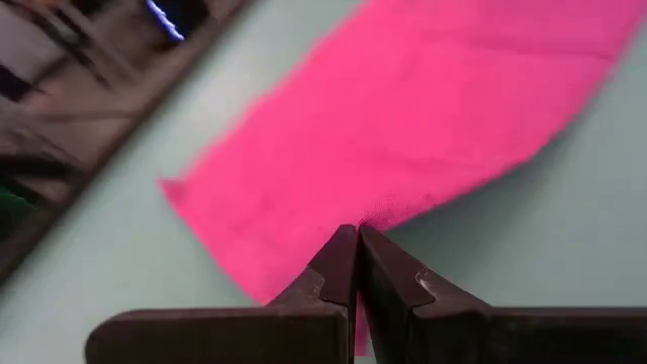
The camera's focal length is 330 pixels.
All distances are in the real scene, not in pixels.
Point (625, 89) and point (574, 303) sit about 130mm from each other.
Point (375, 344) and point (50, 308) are 298mm apart.
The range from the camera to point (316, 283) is 67mm.
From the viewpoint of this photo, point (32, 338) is 245mm away.
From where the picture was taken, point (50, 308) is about 260mm away.
